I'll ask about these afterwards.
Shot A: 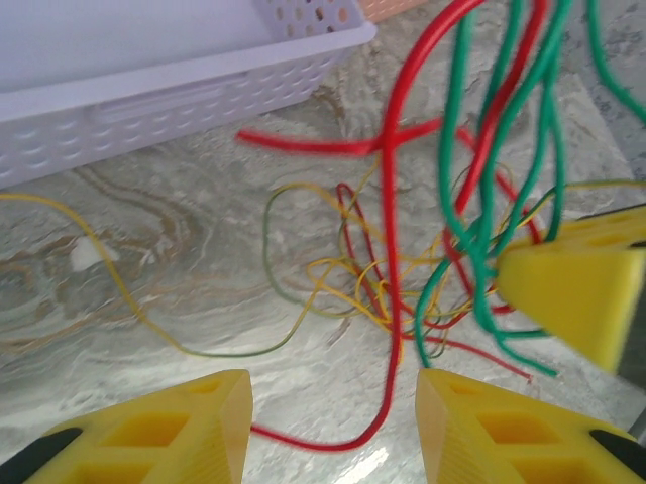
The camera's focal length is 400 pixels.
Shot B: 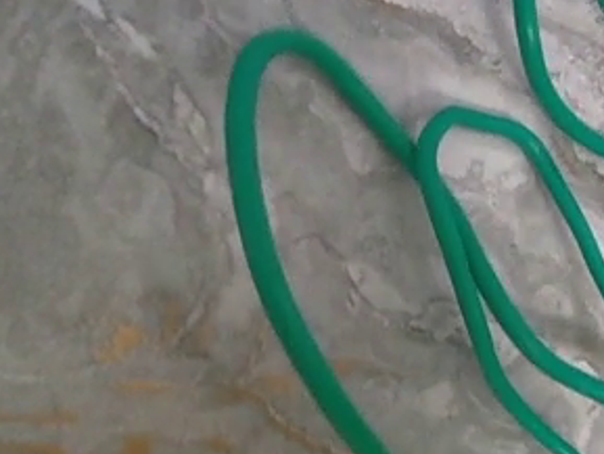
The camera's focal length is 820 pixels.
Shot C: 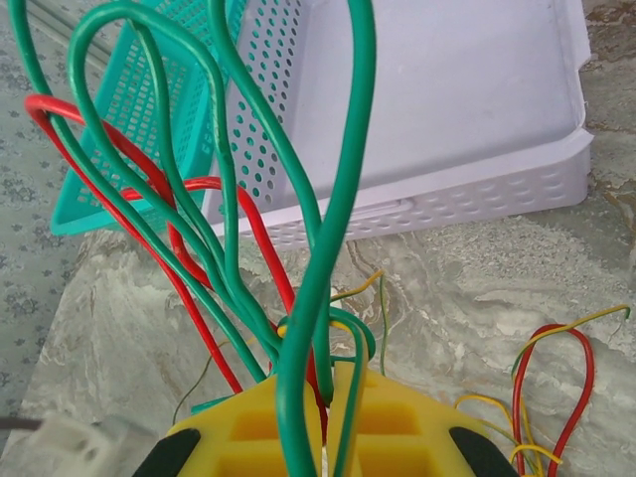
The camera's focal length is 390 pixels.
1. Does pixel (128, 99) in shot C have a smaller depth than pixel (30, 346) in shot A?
No
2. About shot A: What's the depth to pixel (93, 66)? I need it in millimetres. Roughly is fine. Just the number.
231
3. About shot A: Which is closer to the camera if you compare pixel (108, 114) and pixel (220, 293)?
pixel (108, 114)
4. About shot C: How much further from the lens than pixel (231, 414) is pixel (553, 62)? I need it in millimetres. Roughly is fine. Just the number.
185
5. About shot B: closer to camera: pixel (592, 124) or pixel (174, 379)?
pixel (174, 379)
